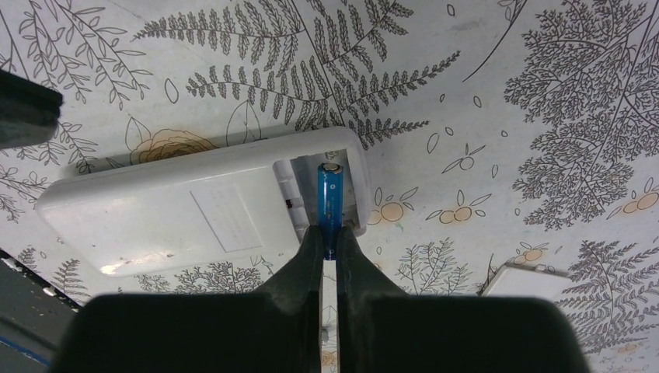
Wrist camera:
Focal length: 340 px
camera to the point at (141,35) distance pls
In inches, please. 4 in
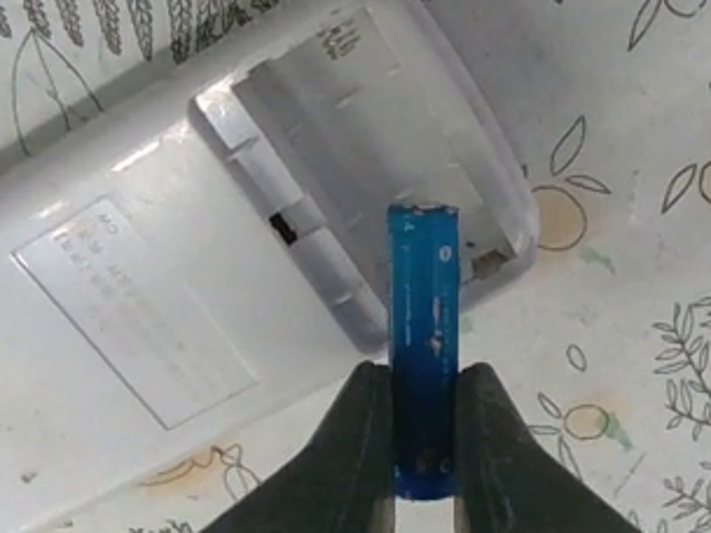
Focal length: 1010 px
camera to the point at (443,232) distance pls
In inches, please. 5 in
